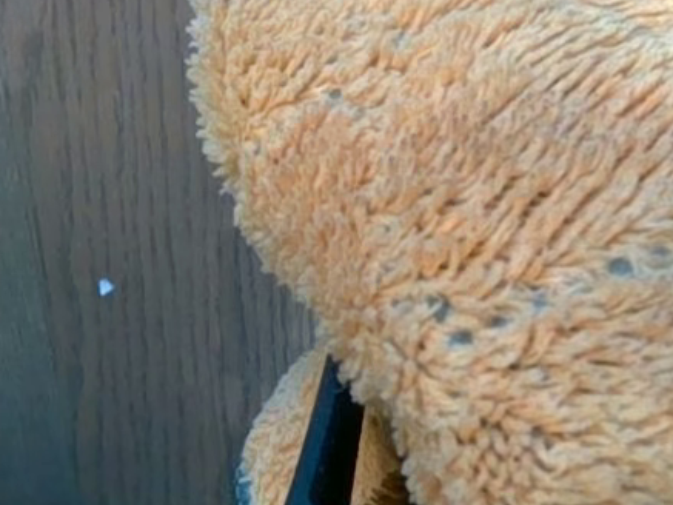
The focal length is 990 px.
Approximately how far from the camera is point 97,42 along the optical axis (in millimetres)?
419

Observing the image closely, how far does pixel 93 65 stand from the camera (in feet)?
1.387

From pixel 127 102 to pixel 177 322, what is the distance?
0.349 feet

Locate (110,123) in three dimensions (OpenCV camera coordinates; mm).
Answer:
(-96, -55, 433)

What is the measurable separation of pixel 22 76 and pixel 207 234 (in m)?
0.102

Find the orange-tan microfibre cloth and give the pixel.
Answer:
(532,165)

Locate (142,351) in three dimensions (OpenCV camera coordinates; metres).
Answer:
(-0.092, 0.047, 0.479)

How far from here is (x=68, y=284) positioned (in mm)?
468

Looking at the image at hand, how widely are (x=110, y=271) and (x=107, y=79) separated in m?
0.091

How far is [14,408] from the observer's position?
50.0 centimetres

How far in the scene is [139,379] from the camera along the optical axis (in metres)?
0.486

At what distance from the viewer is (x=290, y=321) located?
0.464m

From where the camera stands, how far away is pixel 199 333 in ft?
1.549

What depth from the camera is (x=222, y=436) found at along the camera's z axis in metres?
0.496
